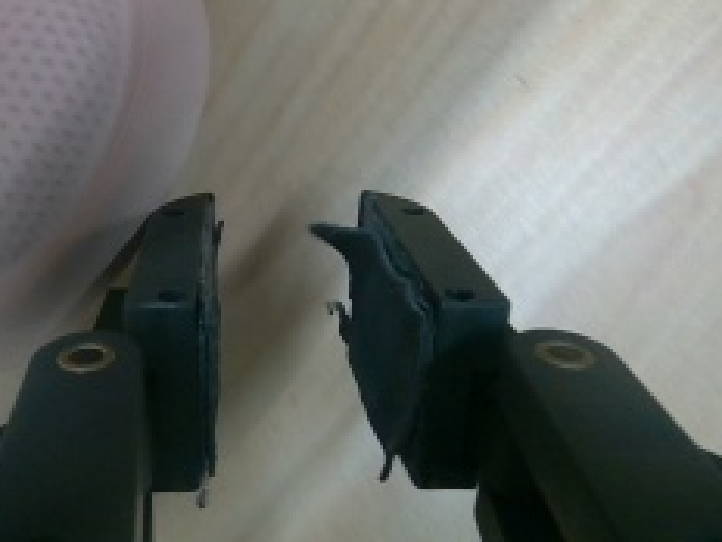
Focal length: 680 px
Please report the distance between the lens and point (200, 207). (Unit: centimeters) Roughly is fine. Digits only. Answer: 10
How much distance separates the camera from point (642, 135)? (Unit: centimeters) Roughly is fine. Digits only. Answer: 14
What's nearer the camera in this picture, point (406, 238) or point (241, 297)? Answer: point (406, 238)
Give the depth of point (455, 219) relative to the camera. (Unit: centimeters) Roughly is fine. Digits only. Answer: 13
Tell me the distance between point (406, 238) and point (455, 219). (Unit: centimeters) Roughly is fine. Digits only. Answer: 4
Find the distance between point (188, 250) and the camera. (Unit: centimeters) Roughly is fine. Digits only. Answer: 9
